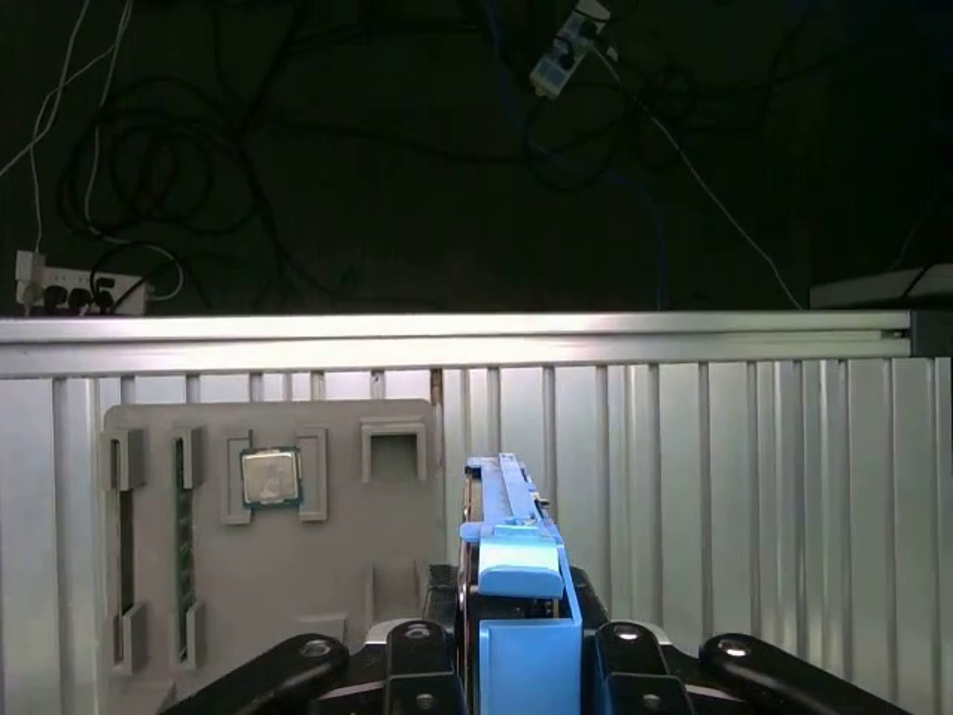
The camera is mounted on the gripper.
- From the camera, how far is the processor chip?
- About 37.0 cm from the camera.
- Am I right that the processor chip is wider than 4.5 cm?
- nope
